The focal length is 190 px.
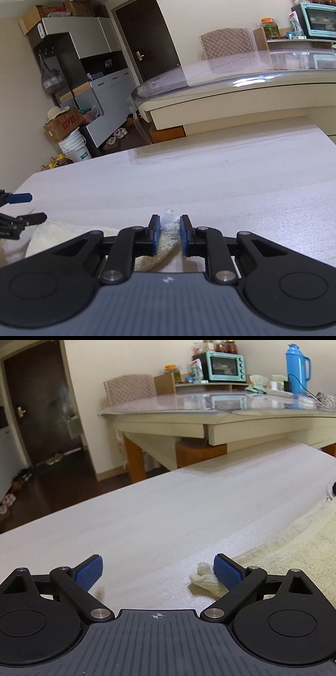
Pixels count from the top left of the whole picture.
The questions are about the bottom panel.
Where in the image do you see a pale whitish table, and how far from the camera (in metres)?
(156, 521), 0.225 metres

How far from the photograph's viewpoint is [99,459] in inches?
66.20

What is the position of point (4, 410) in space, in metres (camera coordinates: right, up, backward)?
(-2.387, 1.488, -1.818)

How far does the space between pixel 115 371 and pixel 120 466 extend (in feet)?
2.951

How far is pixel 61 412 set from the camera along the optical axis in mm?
2363

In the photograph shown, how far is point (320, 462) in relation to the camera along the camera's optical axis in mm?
308

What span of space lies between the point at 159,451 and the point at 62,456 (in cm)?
275.0

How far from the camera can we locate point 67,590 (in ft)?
0.233

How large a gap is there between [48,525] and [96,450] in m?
1.561

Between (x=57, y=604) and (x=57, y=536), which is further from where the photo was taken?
(x=57, y=536)

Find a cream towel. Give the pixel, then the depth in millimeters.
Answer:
(311,547), 139 millimeters

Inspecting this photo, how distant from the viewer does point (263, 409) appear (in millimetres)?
356

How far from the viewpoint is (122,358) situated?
4.082 ft

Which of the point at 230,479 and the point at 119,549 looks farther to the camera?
the point at 230,479

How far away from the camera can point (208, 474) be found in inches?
12.05

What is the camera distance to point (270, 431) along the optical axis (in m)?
0.383

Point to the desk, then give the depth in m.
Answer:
(131,526), 0.223 m

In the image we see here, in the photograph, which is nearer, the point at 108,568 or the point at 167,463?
the point at 108,568

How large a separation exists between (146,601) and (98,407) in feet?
5.484

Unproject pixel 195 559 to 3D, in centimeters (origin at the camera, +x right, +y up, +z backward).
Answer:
(2.5, -4.7, -17.3)
